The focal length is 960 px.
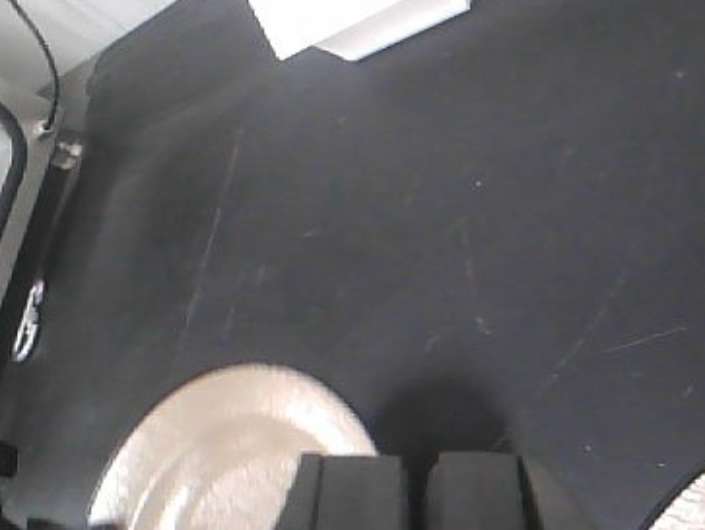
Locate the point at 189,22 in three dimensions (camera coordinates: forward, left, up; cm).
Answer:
(101.0, 16.7, 25.0)

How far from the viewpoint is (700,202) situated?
1.384ft

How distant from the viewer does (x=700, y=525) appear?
0.319 m

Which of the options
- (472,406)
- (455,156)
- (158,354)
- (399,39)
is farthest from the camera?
(158,354)

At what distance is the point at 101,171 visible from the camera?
3.411 feet

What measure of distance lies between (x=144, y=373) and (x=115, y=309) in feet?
0.369

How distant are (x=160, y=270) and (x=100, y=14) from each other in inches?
16.25

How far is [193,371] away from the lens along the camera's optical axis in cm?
72.9

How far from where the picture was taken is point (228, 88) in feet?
2.861

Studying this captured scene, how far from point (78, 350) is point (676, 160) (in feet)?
2.083

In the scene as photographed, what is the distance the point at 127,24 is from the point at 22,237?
10.87 inches

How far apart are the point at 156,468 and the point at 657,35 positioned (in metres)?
0.397

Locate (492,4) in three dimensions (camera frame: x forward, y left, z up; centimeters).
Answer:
(60.3, -8.8, 16.4)

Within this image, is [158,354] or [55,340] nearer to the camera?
[158,354]

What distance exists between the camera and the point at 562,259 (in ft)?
1.563

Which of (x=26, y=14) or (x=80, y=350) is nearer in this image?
(x=80, y=350)

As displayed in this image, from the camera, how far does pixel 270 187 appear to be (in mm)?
741

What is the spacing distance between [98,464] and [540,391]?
459 millimetres

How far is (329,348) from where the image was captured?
1.985ft

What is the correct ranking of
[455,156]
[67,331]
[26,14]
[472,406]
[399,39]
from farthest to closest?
1. [26,14]
2. [67,331]
3. [399,39]
4. [455,156]
5. [472,406]

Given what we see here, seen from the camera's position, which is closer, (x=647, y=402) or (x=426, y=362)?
(x=647, y=402)

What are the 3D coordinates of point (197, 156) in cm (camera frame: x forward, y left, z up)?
(87.1, 13.8, 9.7)

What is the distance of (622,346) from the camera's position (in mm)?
428
